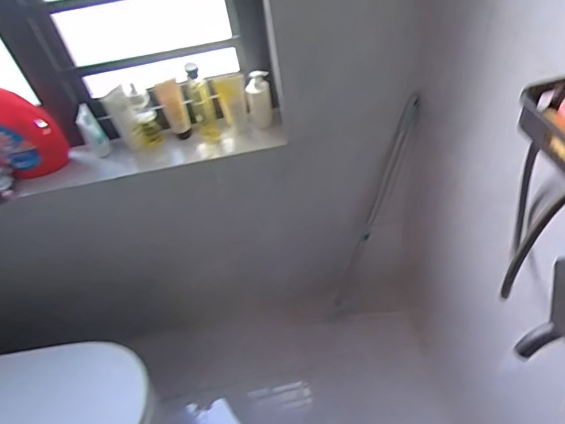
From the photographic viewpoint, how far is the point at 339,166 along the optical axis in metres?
1.375

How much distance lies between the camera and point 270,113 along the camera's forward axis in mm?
1234

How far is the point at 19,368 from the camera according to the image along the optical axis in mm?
1205

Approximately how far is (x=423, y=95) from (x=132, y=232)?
36.85 inches

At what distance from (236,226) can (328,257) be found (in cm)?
32.6

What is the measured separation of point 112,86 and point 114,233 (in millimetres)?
469

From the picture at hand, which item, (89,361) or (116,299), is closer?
(89,361)

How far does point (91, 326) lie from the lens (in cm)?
168.7

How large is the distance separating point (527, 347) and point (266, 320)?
1.160 m

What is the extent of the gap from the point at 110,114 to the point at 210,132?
0.251 metres

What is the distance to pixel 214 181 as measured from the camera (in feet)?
4.504

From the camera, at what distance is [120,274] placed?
1575 mm

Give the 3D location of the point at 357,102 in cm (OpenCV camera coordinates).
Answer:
(20.0, -29.3, 123.5)

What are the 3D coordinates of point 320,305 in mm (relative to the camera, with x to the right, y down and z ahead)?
(136, 330, 1633)

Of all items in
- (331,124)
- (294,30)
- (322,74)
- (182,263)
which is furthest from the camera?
(182,263)

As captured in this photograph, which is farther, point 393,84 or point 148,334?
point 148,334

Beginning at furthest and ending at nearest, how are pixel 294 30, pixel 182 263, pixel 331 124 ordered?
pixel 182 263, pixel 331 124, pixel 294 30

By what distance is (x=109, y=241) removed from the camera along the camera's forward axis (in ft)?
4.751

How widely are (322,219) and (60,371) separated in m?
0.842

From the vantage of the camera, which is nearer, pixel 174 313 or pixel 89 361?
pixel 89 361

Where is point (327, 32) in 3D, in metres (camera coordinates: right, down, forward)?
(0.105, -0.421, 1.086)

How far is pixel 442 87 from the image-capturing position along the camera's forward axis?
118.0 cm

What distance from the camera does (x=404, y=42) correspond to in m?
1.111
